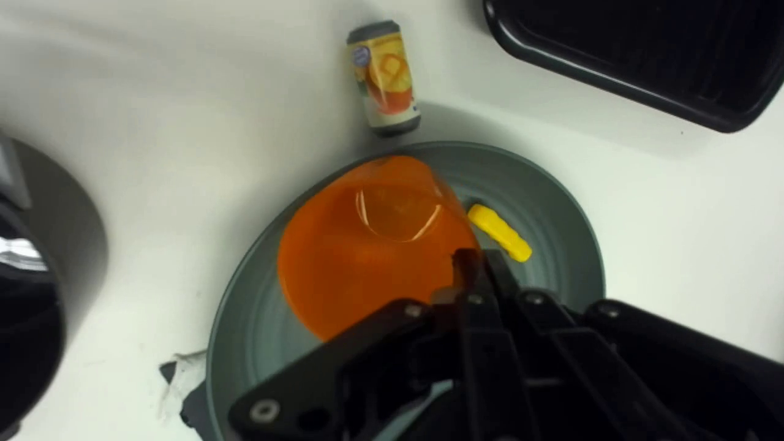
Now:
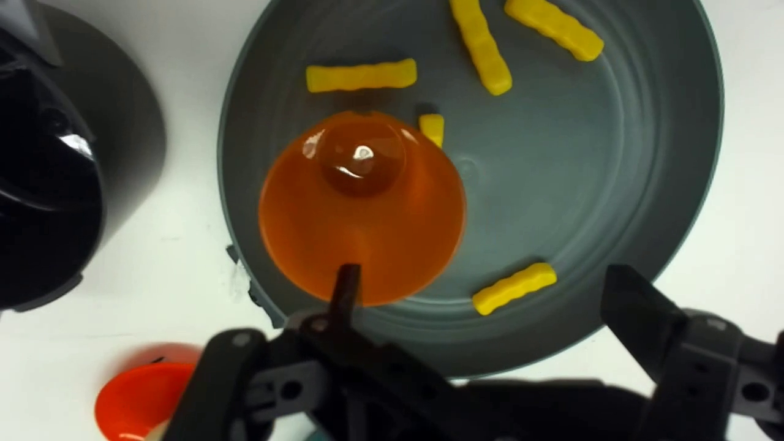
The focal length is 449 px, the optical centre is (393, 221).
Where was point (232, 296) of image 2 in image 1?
[161, 418]
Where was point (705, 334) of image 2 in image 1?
on the gripper
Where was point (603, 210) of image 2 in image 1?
hidden
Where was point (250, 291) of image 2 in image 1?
[182, 412]
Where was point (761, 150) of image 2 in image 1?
[625, 255]
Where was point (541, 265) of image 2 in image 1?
hidden
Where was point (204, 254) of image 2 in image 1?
[135, 375]
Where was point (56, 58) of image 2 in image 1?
[27, 200]
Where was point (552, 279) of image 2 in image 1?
hidden
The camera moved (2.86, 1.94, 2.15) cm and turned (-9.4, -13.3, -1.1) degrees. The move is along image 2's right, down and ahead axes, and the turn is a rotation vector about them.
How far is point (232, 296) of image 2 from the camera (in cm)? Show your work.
In image 1: (161, 418)
Lens distortion: small
Corrected for the turn = (161, 418) rotated by (9.4, 13.3, 1.1) degrees = (287, 320)
Shift in x = 287 - 232 = 55 px
Pixels from centre = 287 - 393 = -106 px
Depth = (focal length * move right - pixels from centre * move ahead) / shift = (449 * 2.86 - (-106) * 2.15) / 55 = (1284.14 - (-227.9)) / 55 = 1512.04 / 55 = 27.5 cm
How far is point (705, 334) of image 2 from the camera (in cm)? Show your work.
In image 1: it moves with the camera, so can't triangulate
Estimated depth ≈ 11.0 cm
